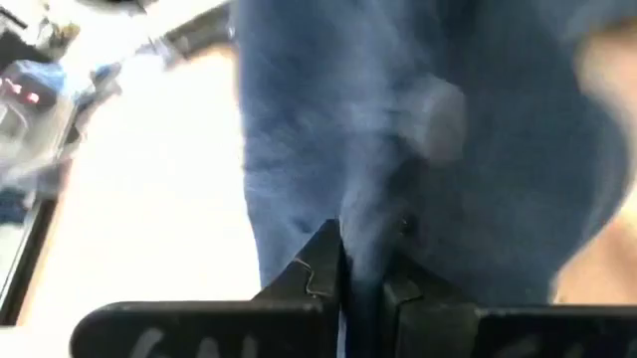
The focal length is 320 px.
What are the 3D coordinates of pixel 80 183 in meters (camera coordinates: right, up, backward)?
(-0.345, -0.002, -0.457)

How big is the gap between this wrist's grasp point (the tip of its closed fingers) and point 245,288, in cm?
19.1

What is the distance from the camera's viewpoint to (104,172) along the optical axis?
0.44 metres

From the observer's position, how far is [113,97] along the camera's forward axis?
526 mm

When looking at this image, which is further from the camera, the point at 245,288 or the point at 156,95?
the point at 156,95

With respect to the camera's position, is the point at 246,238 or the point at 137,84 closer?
the point at 246,238

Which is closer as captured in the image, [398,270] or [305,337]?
[305,337]

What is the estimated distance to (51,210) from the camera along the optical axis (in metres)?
0.44

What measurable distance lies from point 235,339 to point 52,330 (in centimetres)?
45.3

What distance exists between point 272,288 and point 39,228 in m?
0.51

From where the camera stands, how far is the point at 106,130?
49.0cm

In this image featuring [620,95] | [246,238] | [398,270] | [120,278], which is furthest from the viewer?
[120,278]

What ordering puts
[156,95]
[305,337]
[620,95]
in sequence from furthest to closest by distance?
[156,95] > [620,95] > [305,337]

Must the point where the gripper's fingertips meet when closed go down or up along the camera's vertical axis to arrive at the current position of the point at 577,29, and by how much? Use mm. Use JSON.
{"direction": "up", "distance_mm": 129}

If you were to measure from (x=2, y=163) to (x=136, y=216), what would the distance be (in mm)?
238

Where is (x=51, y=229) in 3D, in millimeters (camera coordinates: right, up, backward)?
(-372, -65, -440)

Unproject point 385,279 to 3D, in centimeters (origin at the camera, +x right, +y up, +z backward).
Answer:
(1.4, -2.1, -6.8)

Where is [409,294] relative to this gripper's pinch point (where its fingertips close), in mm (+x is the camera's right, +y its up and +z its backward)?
(7, -2, 49)

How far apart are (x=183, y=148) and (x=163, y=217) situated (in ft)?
0.29

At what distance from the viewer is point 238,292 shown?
0.893 feet

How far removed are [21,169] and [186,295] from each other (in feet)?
1.12

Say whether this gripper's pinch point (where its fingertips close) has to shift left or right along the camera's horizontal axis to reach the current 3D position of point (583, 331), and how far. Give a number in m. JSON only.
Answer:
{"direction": "right", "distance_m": 0.018}

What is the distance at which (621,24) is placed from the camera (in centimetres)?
22.8

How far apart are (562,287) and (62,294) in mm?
483

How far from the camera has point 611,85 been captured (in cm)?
21.4

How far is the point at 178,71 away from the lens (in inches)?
18.67

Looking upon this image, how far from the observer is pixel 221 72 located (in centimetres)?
42.6
